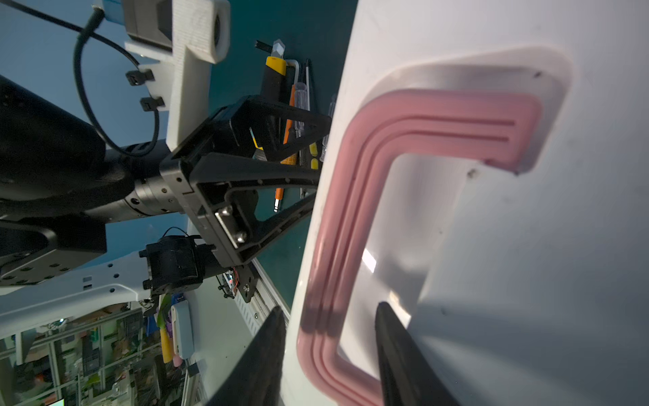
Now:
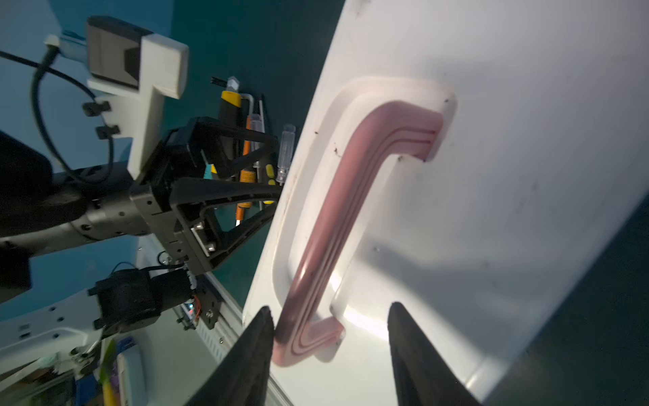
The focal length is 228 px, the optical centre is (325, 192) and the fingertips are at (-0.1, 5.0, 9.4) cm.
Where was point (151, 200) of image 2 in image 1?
[180, 177]
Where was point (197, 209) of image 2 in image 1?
[223, 191]
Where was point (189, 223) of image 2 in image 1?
[213, 207]
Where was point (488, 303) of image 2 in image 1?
out of view
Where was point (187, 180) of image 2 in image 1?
[214, 156]
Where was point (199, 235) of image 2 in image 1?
[225, 222]
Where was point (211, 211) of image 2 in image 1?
[239, 194]
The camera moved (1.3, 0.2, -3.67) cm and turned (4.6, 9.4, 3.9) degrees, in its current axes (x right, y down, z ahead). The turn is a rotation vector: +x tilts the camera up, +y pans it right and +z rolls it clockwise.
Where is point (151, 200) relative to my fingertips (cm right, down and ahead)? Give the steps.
Match in image 1: (180, 177)
Lens distortion: small
Without the rotation = (180, 177) rotated by (-4.6, -9.4, -3.9) degrees = (121, 207)
Shift in x = 121 − 151 = -30 px
Pixels from centre = 121 − 325 = -204 px
Depth = (focal length × move right − pixels from centre × move ahead) / shift = (228 × 1.3 − (-204) × (-3.67)) / (-30) = (296.4 − 748.68) / (-30) = -452.28 / (-30) = 15.1 cm
Right of the camera = (x − centre x) × depth / focal length = (151 − 325) × 15.1 / 228 = -11.5 cm
Down from the camera = (y − centre y) × depth / focal length = (200 − 192) × 15.1 / 228 = 0.5 cm
Offset = (right, down, depth) − fingertips = (-11.5, 0.5, 15.1) − (-0.1, 5.0, 9.4) = (-11.4, -4.5, 5.7) cm
Would the fingertips close on that exact spot? no
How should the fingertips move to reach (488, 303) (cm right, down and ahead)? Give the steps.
Match in image 1: out of view, so can't triangulate
Depth by eye ≈ 9.3 cm
Right of the camera ≈ 6.7 cm
Down from the camera ≈ 4.3 cm
Offset = (right, down, depth) − fingertips = (6.7, 4.3, 9.3) − (-0.1, 5.0, 9.4) = (6.8, -0.7, -0.1) cm
Would the fingertips close on that exact spot? no
